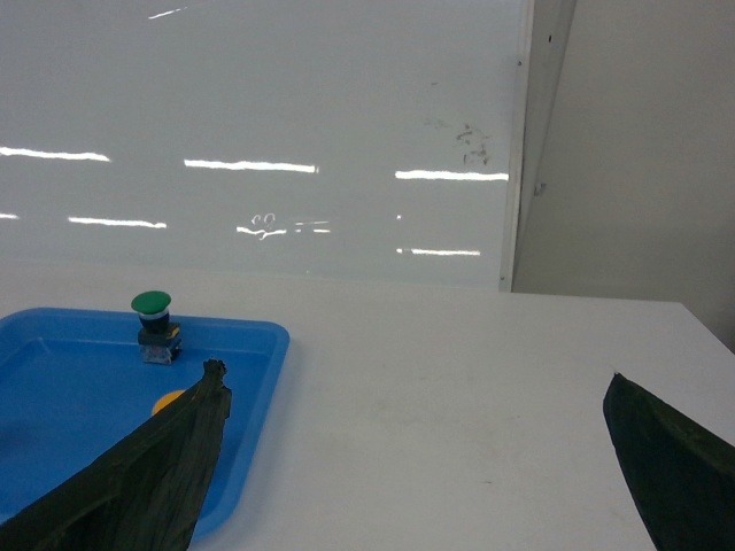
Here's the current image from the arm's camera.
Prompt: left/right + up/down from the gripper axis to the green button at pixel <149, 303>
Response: Left 24.2 centimeters and down 18.0 centimeters.

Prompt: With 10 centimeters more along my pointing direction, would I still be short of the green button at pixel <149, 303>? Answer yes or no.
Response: Yes.

